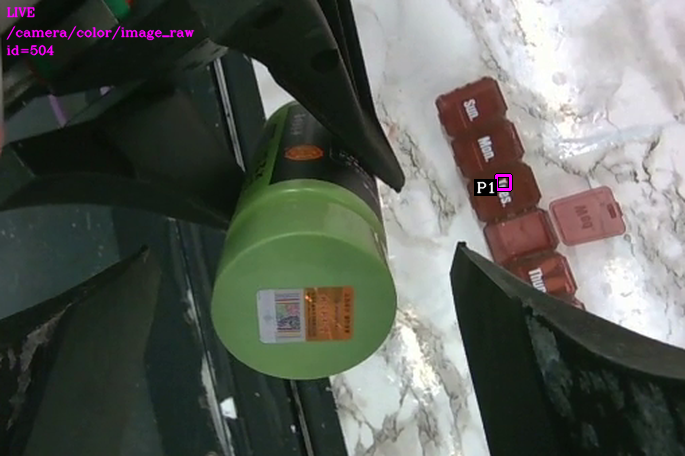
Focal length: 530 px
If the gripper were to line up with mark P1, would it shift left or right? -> right
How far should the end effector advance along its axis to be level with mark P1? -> roughly 13 cm
